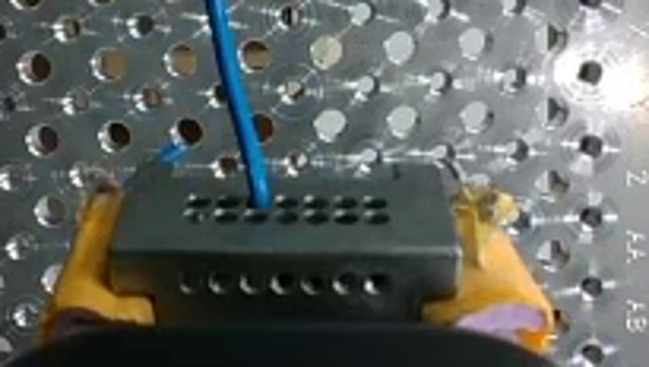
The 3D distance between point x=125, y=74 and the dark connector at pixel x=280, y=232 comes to 150 mm.
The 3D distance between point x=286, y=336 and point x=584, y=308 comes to 200 mm.
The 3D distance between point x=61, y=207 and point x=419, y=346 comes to 196 mm.
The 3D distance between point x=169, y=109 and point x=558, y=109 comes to 106 mm.
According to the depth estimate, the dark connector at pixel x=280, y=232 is 118 mm from the camera.
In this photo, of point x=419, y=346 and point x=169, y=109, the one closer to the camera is point x=419, y=346.
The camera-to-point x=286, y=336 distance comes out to 88 mm.
